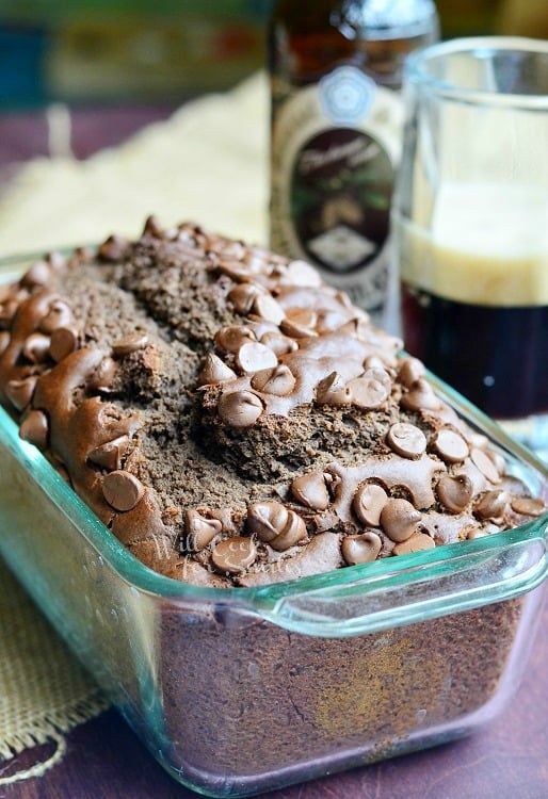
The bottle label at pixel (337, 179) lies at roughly 0.676 m from the camera.
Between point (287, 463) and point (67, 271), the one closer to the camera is point (287, 463).
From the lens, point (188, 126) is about 0.905 m away.
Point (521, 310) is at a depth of 0.609 m.
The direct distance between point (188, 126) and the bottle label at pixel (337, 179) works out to 0.244 m.
